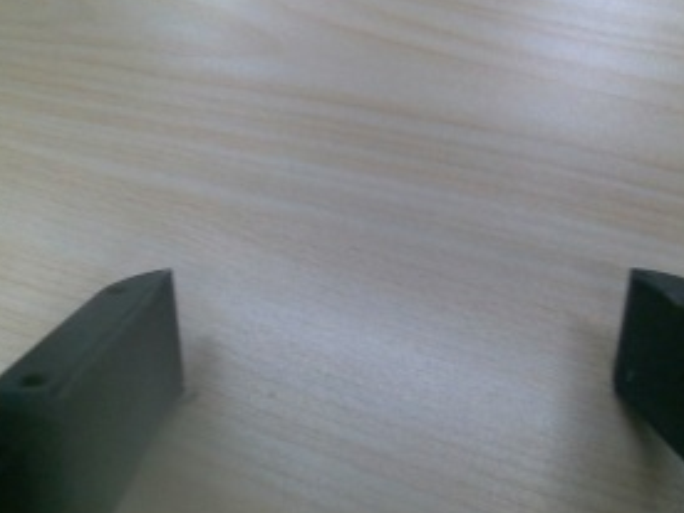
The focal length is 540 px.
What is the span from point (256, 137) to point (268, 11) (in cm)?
4.8

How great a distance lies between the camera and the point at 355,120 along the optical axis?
0.140 m

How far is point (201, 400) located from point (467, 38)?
0.120m

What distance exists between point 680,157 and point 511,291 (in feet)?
0.193

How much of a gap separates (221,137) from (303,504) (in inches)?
3.53

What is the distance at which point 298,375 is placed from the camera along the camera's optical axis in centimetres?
11.0

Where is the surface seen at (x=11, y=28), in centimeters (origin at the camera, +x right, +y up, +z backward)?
(-9.7, 6.7, -15.9)

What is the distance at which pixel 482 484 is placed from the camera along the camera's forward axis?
0.325ft

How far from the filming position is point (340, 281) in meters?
0.119

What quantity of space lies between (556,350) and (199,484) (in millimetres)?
75

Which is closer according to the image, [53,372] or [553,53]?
[53,372]

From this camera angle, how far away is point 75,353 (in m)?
0.066

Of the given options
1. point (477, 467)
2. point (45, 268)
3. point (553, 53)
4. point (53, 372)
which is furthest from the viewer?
point (553, 53)

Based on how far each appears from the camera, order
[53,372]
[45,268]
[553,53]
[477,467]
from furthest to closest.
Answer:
[553,53] → [45,268] → [477,467] → [53,372]

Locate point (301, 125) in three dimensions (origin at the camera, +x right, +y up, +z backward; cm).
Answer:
(-1.1, 3.4, -14.0)

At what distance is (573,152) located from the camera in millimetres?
134

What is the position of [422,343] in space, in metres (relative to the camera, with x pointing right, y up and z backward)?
(0.017, -0.018, -0.112)

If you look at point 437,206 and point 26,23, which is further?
point 26,23

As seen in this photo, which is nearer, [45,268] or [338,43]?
[45,268]

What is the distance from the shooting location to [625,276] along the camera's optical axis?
0.387 ft

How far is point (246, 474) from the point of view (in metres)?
0.101

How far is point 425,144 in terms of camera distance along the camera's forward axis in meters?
0.136

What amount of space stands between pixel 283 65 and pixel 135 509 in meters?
0.114
